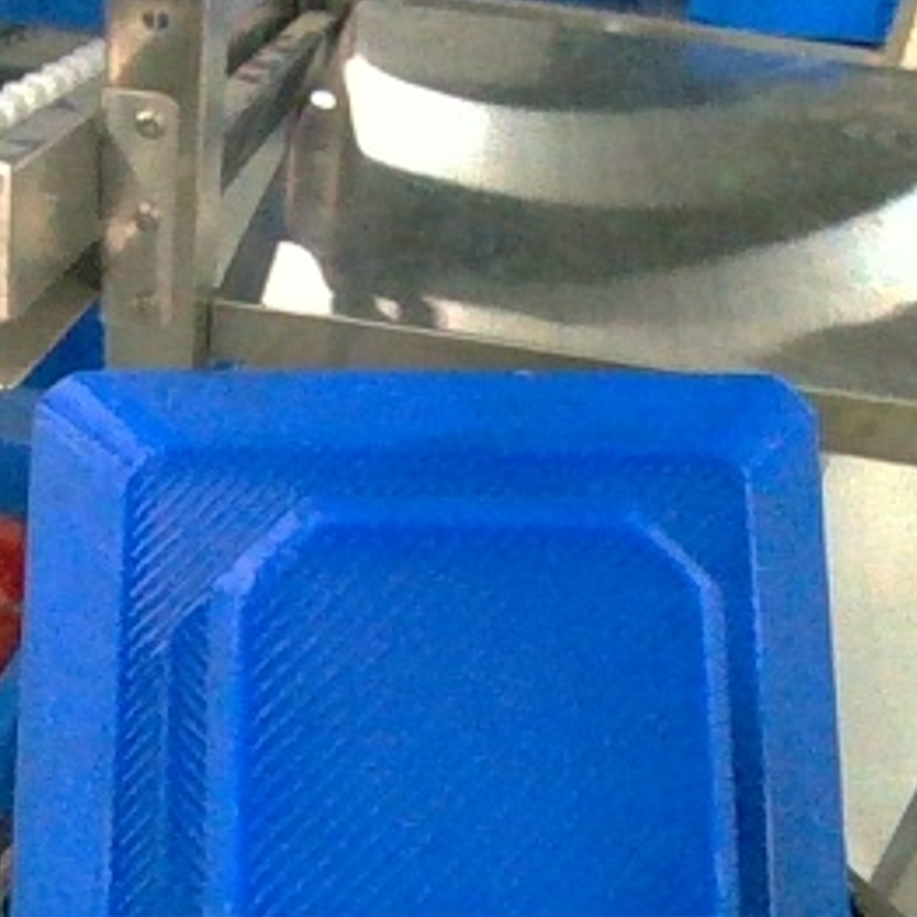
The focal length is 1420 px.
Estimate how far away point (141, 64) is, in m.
0.672
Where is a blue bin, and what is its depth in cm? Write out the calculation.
Location: (428, 834)
Opposite edges: (19, 792), (838, 792)
Size in the image = 838 - 19 = 819 px
Physical size ≈ 4.3 cm
Distance = focal length * physical size / size in the image = 1420 * 4.3 / 819 = 7.5 cm
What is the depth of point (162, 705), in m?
0.073
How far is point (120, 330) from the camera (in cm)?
75.9
